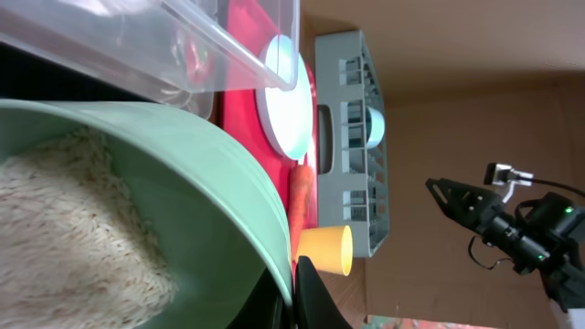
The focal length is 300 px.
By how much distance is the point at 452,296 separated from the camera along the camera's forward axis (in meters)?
1.005

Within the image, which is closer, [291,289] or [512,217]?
[291,289]

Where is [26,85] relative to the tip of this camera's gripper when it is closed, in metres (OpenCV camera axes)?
(-0.136, -0.075, 0.055)

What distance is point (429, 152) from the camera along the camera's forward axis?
1.089m

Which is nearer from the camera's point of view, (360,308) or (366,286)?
(360,308)

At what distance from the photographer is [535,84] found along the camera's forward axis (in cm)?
95.6

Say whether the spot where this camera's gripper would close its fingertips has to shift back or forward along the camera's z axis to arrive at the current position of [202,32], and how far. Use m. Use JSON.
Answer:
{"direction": "forward", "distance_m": 0.055}

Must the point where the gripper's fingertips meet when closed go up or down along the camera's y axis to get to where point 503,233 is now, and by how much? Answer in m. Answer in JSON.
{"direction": "down", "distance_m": 0.077}

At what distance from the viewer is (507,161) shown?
100.0cm

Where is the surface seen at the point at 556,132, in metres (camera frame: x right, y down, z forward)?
(0.859, -0.110, 0.958)

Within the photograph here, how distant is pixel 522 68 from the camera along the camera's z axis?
838 mm

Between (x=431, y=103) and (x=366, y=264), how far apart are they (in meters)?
0.655

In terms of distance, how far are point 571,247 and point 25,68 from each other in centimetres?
66.3

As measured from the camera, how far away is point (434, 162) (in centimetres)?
107.7

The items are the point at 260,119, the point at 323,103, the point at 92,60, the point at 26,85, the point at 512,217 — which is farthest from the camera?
the point at 323,103

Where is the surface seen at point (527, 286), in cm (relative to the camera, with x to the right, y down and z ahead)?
(74.6, 38.4, 93.2)

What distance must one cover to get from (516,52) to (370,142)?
0.457m

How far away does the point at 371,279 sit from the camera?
111.0 cm

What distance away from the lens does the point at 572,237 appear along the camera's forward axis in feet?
1.480

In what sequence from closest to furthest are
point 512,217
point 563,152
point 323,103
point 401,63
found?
point 512,217 → point 323,103 → point 401,63 → point 563,152

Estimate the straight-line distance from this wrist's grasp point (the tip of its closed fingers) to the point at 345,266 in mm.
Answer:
385

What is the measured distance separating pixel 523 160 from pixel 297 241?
3.103 feet

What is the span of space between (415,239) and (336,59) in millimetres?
742

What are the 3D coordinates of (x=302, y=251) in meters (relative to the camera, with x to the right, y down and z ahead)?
(0.014, 0.133, 0.459)

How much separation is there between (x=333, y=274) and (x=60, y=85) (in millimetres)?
650

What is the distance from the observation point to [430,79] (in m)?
0.921

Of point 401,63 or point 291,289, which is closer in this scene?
point 291,289
